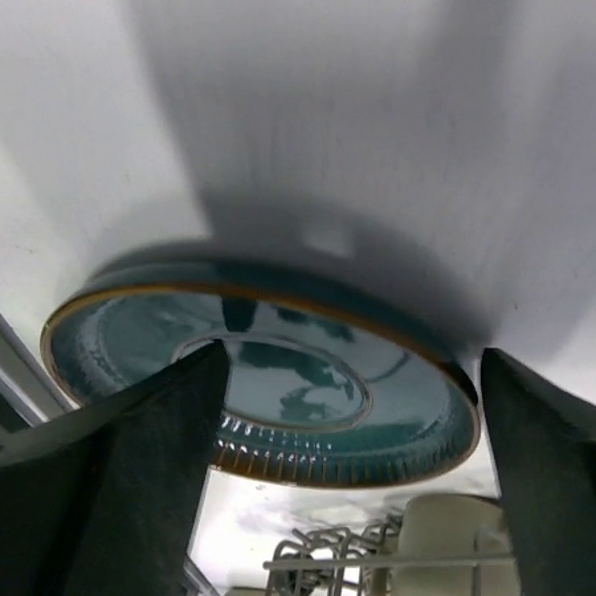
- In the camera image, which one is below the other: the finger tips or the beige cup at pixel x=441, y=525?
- The beige cup at pixel x=441, y=525
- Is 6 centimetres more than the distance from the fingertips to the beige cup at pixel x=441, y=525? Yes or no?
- No
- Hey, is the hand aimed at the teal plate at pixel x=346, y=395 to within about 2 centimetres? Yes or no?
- No
